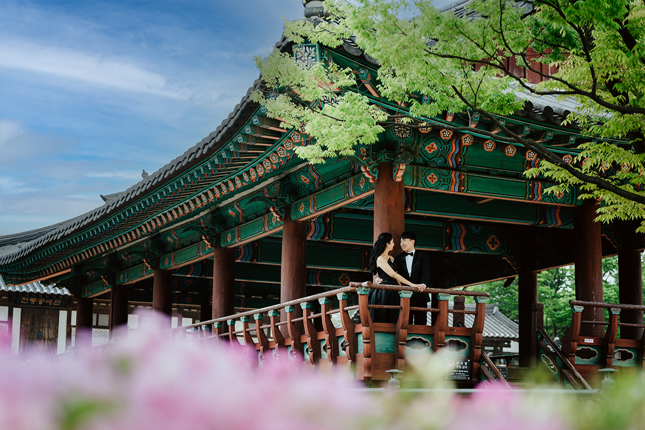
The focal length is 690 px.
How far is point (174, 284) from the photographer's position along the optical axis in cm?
1909

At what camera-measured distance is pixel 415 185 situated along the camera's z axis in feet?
30.3

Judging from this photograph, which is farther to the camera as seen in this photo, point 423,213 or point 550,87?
point 423,213

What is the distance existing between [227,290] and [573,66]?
763 cm

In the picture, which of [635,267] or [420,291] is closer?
[420,291]

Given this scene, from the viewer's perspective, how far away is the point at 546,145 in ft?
30.7

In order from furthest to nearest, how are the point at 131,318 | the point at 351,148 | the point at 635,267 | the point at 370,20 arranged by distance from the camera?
the point at 131,318, the point at 635,267, the point at 351,148, the point at 370,20

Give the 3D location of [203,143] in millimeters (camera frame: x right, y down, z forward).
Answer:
(-1758, -1064, 10172)

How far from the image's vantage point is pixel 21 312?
2275 centimetres

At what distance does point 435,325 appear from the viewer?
25.4 ft

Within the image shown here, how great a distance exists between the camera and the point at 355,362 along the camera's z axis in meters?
7.70

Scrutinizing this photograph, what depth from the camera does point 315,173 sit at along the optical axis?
10.4 meters

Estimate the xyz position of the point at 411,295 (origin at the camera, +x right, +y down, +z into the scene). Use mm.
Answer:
(1070, 968, 8203)

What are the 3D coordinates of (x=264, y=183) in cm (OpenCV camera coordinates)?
(-96, -52, 1135)

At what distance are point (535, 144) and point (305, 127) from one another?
105 inches

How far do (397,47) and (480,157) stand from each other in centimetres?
387

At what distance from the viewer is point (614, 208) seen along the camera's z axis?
887 cm

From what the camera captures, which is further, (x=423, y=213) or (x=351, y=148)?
(x=423, y=213)

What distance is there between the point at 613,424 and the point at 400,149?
7.94 meters

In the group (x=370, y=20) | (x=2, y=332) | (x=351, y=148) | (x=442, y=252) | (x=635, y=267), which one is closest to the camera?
(x=2, y=332)

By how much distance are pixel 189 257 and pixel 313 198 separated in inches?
188

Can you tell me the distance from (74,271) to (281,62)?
1380cm

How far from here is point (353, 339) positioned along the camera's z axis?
778 cm
